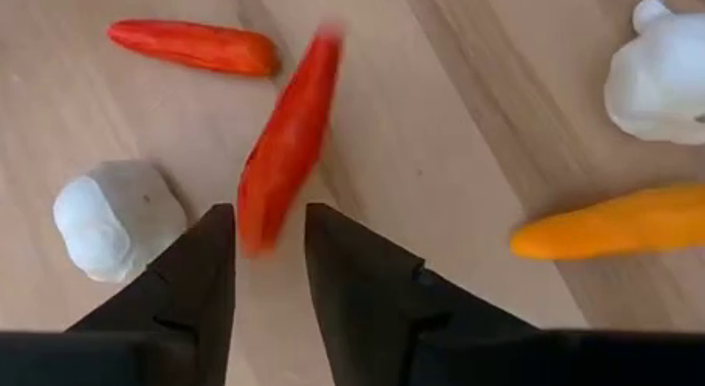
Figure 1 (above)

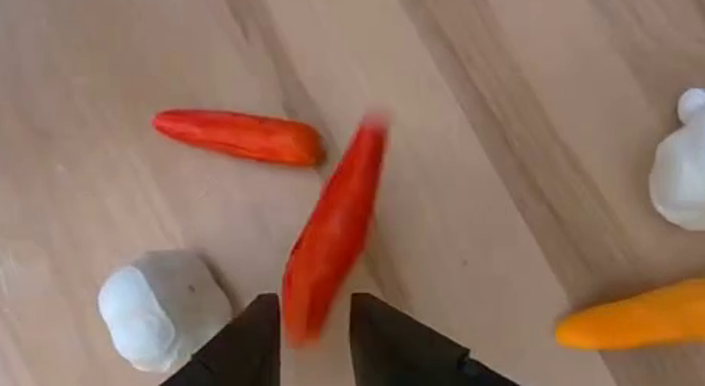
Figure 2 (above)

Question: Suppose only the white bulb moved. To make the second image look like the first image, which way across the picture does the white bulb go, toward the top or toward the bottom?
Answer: Toward the top

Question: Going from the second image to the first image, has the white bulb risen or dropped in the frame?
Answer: Risen

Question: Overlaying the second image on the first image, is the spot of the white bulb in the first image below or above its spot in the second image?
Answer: Above

